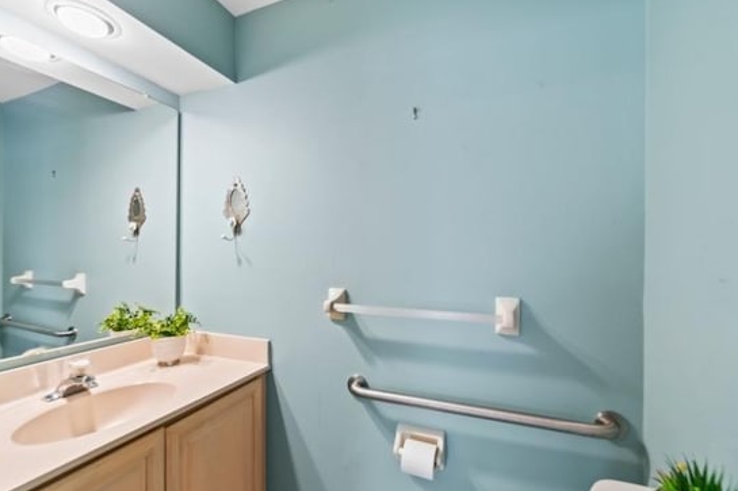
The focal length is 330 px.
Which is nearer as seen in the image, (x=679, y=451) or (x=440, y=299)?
(x=679, y=451)

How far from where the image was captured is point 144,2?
1.13 metres

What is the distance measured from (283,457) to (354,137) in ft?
4.37

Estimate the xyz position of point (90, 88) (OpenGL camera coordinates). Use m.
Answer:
(-1.13, 0.63, -1.32)

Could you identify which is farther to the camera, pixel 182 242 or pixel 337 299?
pixel 182 242

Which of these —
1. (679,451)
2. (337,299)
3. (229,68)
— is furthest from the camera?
(229,68)

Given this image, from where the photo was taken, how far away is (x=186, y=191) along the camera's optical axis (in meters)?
1.56

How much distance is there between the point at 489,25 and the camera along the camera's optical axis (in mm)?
1097

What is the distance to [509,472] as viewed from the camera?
3.39 ft

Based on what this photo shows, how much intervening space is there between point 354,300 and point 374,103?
74 centimetres

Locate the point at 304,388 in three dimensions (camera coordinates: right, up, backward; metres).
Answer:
(-0.27, -0.59, -1.32)

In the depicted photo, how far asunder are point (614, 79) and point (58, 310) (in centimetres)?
204

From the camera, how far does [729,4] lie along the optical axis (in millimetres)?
594

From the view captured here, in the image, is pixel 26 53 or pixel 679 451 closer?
pixel 679 451

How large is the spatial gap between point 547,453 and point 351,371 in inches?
26.6

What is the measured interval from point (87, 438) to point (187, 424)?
26 centimetres

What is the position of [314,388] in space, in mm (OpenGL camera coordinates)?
(-219, -576, -1300)

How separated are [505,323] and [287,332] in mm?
841

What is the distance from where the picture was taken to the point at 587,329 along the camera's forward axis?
3.16 ft

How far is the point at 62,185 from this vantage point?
1.29 meters

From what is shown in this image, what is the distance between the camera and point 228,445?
1172 mm

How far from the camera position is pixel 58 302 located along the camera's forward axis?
124 cm

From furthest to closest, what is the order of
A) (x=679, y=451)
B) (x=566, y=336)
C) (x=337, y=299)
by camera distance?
(x=337, y=299)
(x=566, y=336)
(x=679, y=451)
